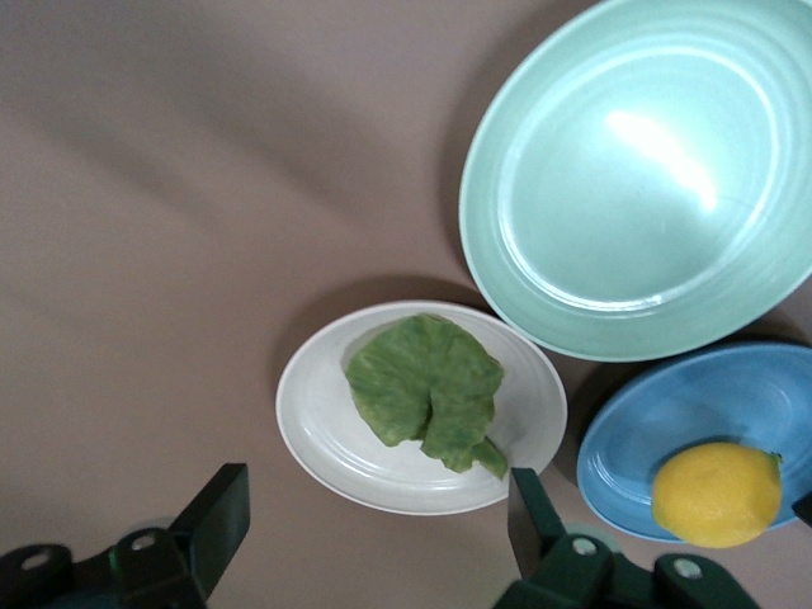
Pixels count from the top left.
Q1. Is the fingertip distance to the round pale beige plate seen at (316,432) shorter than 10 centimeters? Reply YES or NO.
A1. NO

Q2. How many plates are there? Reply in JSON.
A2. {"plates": 3}

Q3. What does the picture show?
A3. A robot gripper is over a table holding three plates, with a green leaf on the white one and a lemon on the blue one.

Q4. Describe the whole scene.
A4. Three plates, coloured pale green, white and blue, sit close together on a plain brownish-grey surface. The pale green plate is empty and reflects a bright light, while the white one holds a wrinkly green leaf and the blue one holds a yellow lemon. Black gripper fingers reach in from the bottom of the view.

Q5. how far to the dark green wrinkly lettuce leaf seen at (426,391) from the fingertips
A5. 16.2 centimeters, roughly.

